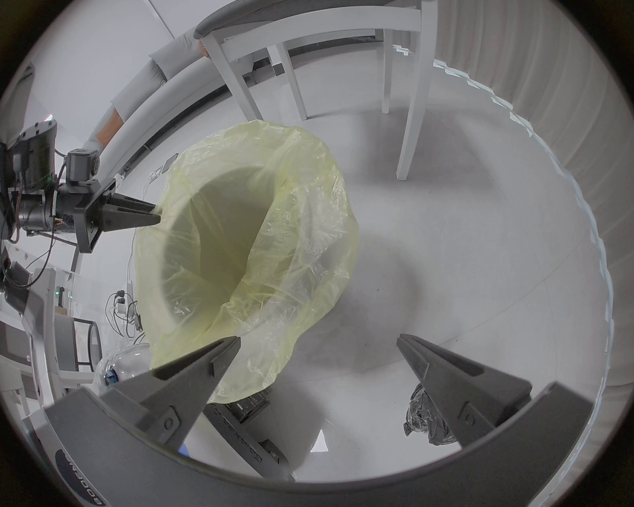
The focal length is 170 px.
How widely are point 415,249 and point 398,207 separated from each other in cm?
11.5

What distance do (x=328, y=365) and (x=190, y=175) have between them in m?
0.396

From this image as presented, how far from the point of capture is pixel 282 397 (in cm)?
30.9

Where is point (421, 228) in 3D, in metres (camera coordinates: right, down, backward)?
(0.250, -0.060, -0.364)

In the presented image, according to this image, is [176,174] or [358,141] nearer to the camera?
[176,174]

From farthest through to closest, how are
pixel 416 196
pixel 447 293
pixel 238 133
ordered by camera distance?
pixel 416 196, pixel 447 293, pixel 238 133

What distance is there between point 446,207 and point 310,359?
1.602 ft

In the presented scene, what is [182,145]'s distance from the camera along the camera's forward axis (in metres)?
0.872

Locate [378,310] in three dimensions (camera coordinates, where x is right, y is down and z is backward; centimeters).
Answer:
(13.0, 11.6, -33.2)

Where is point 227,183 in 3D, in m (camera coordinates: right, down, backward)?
(-0.101, -0.082, -0.174)

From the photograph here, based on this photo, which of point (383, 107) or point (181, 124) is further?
point (181, 124)

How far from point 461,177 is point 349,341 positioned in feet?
1.767

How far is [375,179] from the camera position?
43.3 centimetres

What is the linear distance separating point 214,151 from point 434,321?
18.06 inches

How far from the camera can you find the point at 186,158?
0.486 ft

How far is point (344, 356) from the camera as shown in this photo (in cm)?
31.7

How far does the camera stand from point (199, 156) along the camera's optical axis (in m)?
0.150

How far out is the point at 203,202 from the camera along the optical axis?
183 millimetres

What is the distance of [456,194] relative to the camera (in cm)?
36.9

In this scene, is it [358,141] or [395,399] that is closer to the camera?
[395,399]

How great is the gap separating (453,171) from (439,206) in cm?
15.7

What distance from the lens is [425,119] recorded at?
480 millimetres

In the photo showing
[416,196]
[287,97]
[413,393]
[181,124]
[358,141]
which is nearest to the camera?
[413,393]
